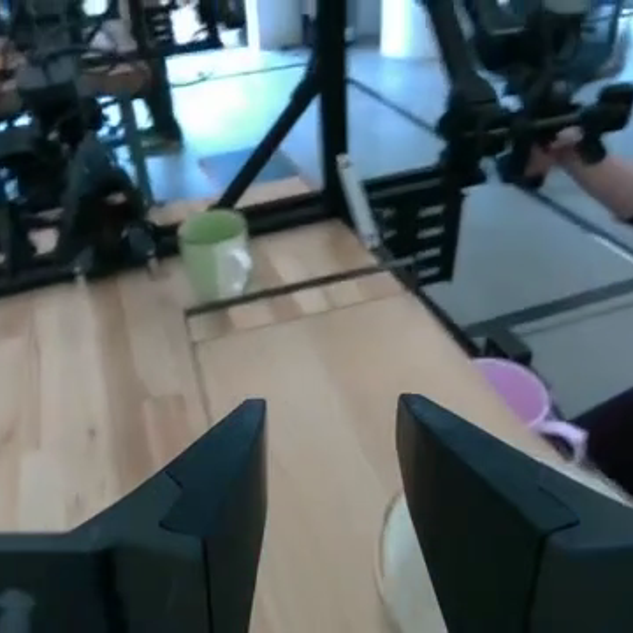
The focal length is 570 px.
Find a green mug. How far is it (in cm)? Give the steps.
Pixel: (215, 252)
Edge pixels: (209, 210), (222, 297)
Size in pixels = √((222 - 209)² + (297 - 210)²) = 88 px
Actual size ≈ 11.6 cm
Distance = focal length × actual size / size in pixels = 570 × 11.6 / 88 = 75.1 cm
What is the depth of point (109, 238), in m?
0.847
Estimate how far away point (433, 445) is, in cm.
8.6
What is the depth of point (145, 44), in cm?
210.3
